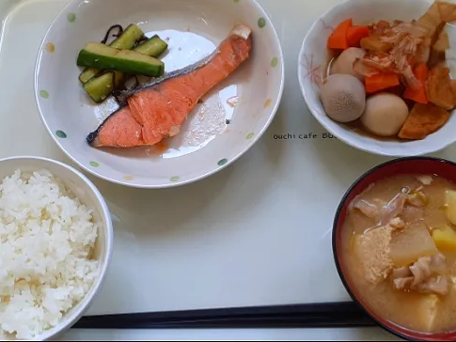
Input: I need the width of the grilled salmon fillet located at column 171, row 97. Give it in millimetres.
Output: approximately 33 mm
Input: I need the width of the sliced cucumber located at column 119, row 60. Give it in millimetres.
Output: approximately 15 mm
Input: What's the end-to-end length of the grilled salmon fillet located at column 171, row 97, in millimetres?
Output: approximately 129 mm
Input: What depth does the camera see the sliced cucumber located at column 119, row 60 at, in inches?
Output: approximately 23.7 in
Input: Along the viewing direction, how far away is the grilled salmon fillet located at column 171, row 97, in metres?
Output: approximately 0.589 m
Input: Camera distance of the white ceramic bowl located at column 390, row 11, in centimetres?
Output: approximately 60.7 cm
